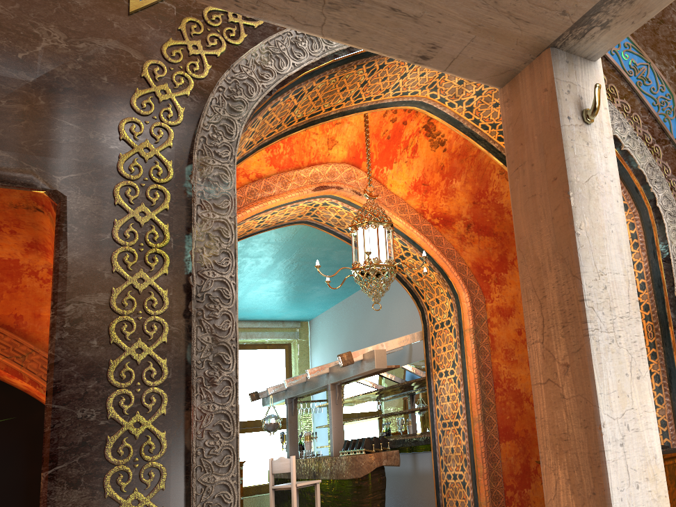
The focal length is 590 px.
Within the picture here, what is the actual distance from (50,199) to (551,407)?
8.61 ft

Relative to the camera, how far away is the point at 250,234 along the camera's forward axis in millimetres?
8020

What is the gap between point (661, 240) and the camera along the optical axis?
4.81 meters

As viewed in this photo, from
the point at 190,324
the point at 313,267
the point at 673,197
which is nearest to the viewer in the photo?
the point at 190,324

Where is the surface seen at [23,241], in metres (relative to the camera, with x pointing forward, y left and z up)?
(3.83, 1.70, 0.05)

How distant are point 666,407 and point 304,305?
31.5ft

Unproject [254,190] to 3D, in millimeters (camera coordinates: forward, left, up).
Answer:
(7059, 886, 688)

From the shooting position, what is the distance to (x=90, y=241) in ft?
10.4

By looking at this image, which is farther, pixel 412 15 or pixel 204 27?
pixel 204 27

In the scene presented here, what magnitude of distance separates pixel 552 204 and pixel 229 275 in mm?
2016

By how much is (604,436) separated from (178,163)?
273cm

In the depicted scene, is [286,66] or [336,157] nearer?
[286,66]

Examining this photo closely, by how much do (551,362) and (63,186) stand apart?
8.41ft

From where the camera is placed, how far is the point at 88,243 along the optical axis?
317 cm

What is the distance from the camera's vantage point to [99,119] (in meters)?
3.38

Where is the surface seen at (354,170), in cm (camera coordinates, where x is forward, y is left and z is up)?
(742, -20, 99)

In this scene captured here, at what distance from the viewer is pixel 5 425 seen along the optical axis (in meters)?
6.37

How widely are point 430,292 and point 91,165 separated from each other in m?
5.64

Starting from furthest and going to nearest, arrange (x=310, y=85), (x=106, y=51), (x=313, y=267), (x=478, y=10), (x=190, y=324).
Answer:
(x=313, y=267), (x=310, y=85), (x=106, y=51), (x=190, y=324), (x=478, y=10)

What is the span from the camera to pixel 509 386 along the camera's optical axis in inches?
297

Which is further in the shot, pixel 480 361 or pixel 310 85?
pixel 480 361

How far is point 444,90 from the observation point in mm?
5313

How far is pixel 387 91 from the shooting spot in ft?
16.8
